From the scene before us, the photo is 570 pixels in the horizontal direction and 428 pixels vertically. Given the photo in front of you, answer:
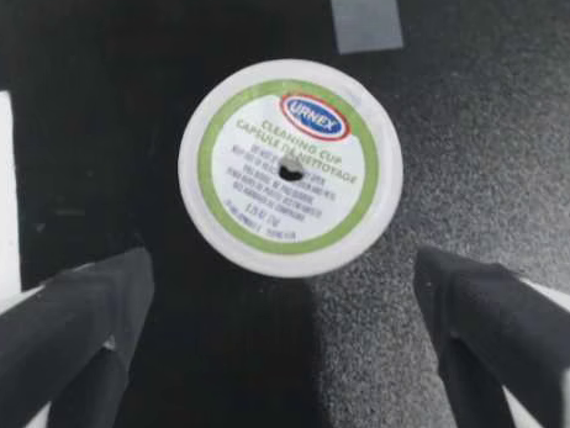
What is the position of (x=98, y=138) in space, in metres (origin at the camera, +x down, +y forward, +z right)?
(-0.020, 0.210, -0.050)

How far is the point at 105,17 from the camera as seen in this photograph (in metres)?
0.22

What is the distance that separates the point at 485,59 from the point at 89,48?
0.354ft

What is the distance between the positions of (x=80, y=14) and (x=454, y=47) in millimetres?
103

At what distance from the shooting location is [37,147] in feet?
0.69

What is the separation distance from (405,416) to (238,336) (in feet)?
0.15

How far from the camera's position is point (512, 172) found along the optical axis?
0.690ft

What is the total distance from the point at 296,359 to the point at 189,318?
29 millimetres

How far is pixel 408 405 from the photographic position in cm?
19.9

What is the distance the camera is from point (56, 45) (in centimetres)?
21.4

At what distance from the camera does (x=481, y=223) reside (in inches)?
8.17

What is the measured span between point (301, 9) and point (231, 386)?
10.3 cm

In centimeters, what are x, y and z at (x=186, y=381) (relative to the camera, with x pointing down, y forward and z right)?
(4.3, 19.9, -2.5)

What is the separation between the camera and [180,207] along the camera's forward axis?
20.7 centimetres

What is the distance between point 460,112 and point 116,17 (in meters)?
0.10

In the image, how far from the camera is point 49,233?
0.20m

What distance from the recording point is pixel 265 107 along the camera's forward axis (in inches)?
7.98

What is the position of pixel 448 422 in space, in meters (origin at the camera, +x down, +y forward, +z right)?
(0.053, 0.198, 0.041)
